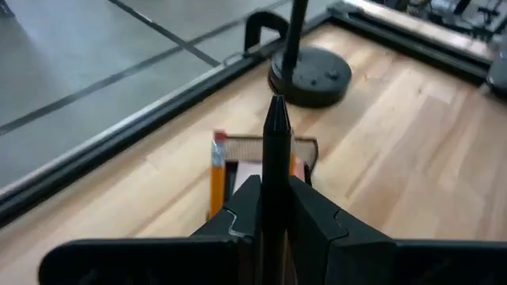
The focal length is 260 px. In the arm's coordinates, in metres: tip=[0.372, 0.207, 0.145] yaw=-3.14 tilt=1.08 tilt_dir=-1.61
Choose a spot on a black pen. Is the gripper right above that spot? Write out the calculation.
Black pen: pixel (276, 154)
Where the gripper would land: (278, 189)
Gap right in the image ≈ -0.005 m
Gap up in the image ≈ -0.001 m
Image right, in the arm's axes = (cos(yaw), sin(yaw)) = (cos(-3.14), sin(-3.14)) = (-1.000, -0.002)
Image up, in the arm's axes = (-sin(yaw), cos(yaw)) = (0.002, -1.000)
Move = gap right * image right + gap up * image up = -0.005 * (-1.000, -0.002) + (-0.001) * (0.002, -1.000) = (0.005, 0.001) m
Goal = tip + move = (0.372, 0.207) + (0.005, 0.001) = (0.377, 0.208) m
Distance to move = sqrt(0.005^2 + 0.001^2) = 0.005 m
Lined up (within 0.02 m)? 0.005 < 0.02, so yes
